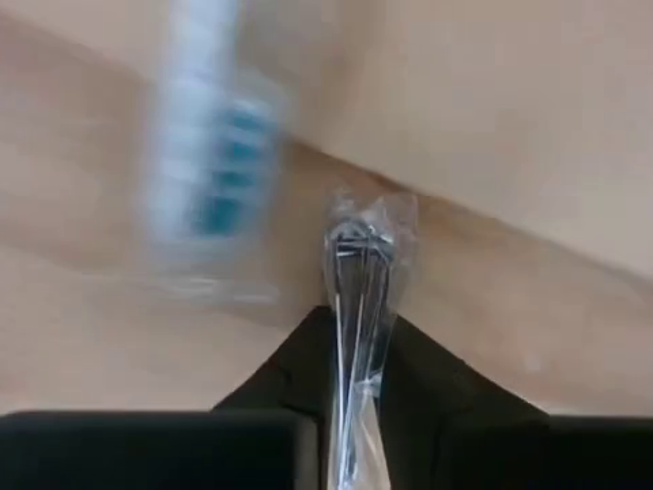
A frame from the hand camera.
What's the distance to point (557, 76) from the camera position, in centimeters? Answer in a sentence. The range from the camera to point (557, 76) is 9.5 centimeters.
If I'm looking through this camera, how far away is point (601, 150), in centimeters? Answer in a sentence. The range from the camera to point (601, 150) is 10.3 centimeters.
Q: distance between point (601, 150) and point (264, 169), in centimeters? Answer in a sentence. A straight line from point (601, 150) to point (264, 169) would be 7.8 centimeters long.
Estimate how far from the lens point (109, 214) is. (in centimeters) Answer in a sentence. The depth of point (109, 214) is 10.3 centimeters.
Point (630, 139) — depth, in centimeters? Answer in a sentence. Point (630, 139) appears at a camera distance of 10.2 centimeters.
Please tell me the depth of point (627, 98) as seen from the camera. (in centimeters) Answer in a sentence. From the lens, point (627, 98) is about 9.8 centimeters away.
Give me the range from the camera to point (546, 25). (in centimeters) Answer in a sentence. In camera coordinates, point (546, 25) has a depth of 9.0 centimeters.
